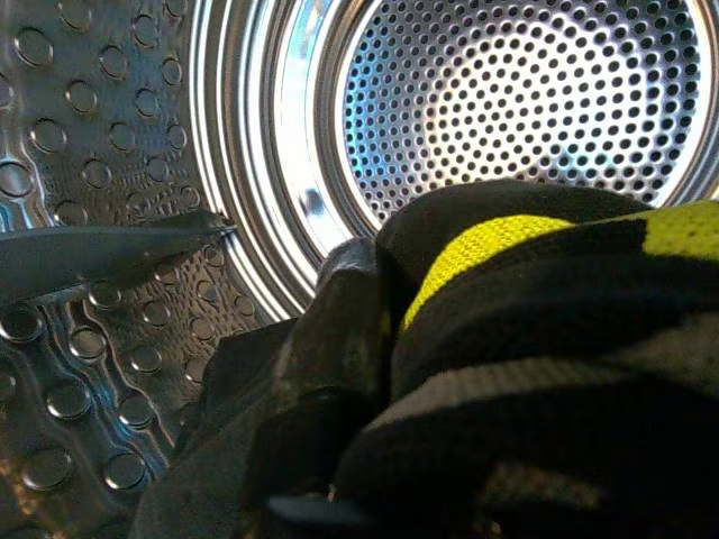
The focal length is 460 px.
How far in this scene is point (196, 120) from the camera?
45.1 cm

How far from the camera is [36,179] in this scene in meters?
0.32

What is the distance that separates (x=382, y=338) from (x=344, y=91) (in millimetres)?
464

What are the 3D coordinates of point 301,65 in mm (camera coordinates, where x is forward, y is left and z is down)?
(476, 60, -208)

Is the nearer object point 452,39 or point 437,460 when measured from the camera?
point 437,460

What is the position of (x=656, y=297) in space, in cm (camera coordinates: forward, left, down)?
(5.3, -3.5, 0.4)

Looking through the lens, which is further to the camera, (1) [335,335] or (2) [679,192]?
(2) [679,192]

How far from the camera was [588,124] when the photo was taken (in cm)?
41.5

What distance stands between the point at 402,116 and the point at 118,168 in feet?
0.91

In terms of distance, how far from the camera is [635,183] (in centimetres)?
41.3

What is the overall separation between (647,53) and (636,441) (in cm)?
44.9

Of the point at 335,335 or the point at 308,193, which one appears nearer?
the point at 335,335

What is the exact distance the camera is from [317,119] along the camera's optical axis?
49.1 centimetres

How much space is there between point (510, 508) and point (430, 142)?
0.45 meters

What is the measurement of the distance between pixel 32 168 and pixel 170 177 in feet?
0.42

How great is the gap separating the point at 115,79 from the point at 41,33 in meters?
0.06

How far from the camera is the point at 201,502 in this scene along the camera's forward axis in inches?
3.24

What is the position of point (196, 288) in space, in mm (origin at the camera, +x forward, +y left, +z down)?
(425, 153, 23)

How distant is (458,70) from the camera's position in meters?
0.45

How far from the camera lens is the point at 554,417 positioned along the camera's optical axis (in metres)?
0.05

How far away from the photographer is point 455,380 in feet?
0.20
